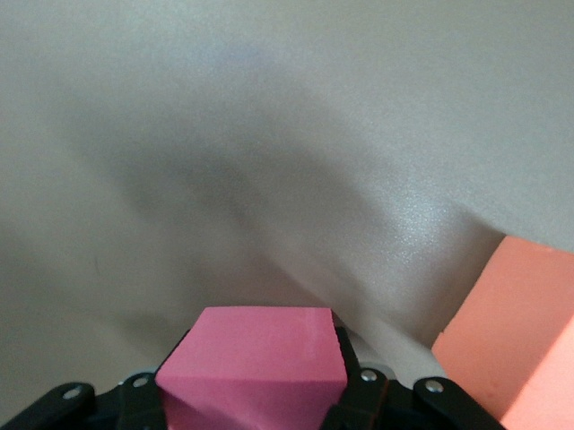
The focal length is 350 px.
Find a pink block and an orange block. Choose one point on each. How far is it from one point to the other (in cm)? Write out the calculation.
Pink block: pixel (252, 367), depth ≈ 11.0 cm
Orange block: pixel (505, 348), depth ≈ 11.5 cm
Gap in the image plane ≈ 8.4 cm
Depth gap = 11.5 - 11.0 = 0.5 cm
Distance = sqrt(gap in the image plane^2 + depth gap^2) = sqrt(8.4^2 + 0.5^2) = 8.4 cm
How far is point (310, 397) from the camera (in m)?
0.10
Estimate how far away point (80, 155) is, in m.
0.17
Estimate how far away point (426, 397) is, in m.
0.10
